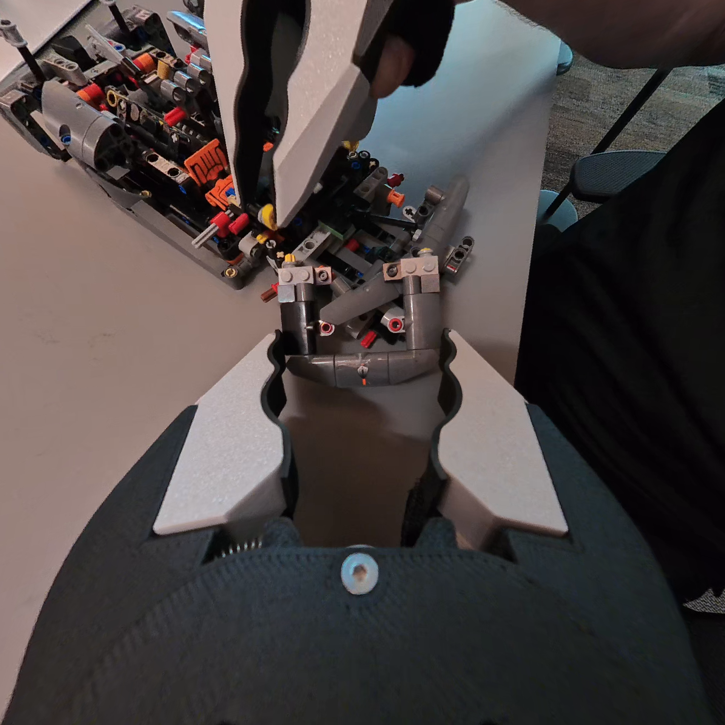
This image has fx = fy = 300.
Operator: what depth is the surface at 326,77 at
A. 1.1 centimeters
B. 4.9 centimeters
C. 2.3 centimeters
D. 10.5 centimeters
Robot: D
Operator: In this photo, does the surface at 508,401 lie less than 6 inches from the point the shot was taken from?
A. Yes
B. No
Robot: A
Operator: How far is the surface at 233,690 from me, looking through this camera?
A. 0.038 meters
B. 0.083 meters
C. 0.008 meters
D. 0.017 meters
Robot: A
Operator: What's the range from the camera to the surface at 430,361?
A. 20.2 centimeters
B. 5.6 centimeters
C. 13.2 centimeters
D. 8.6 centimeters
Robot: C
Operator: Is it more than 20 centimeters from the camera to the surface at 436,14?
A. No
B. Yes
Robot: A
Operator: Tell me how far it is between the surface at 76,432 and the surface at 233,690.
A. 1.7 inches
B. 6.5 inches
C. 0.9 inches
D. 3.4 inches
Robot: B
